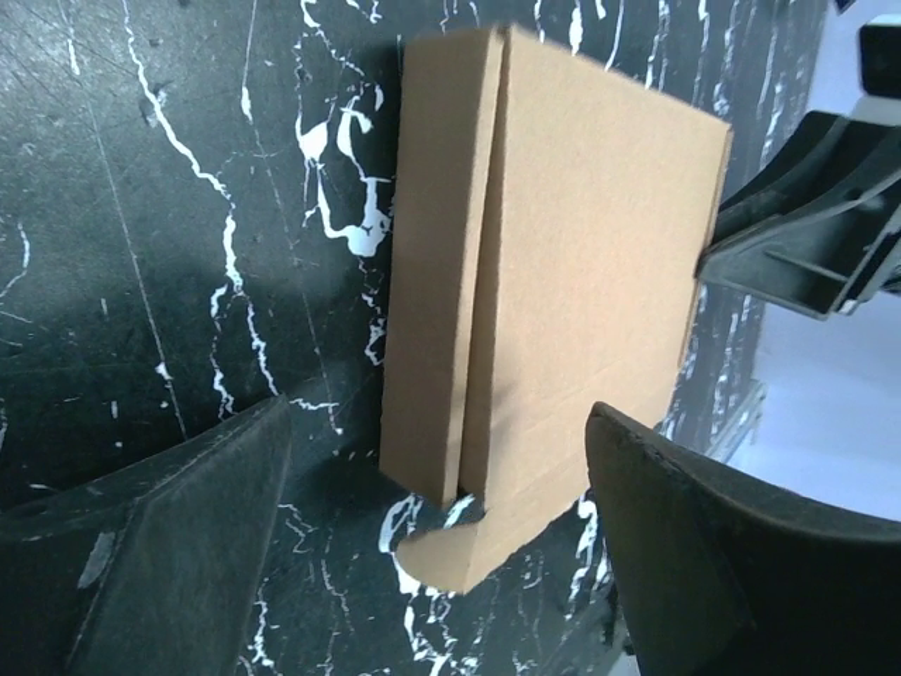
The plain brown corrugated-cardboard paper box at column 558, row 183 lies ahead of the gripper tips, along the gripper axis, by 56mm.
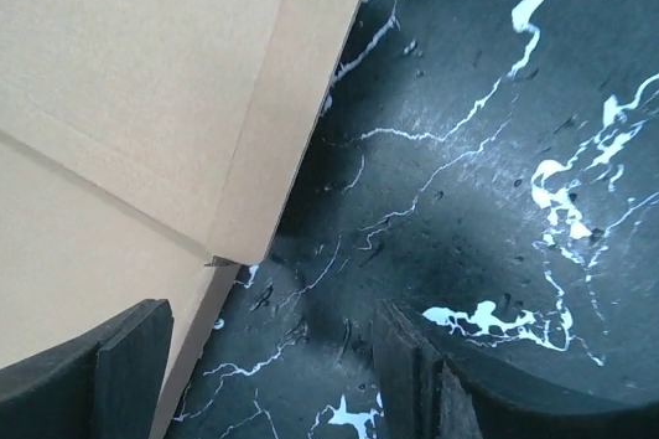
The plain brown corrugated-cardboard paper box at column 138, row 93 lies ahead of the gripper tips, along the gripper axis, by 84mm.
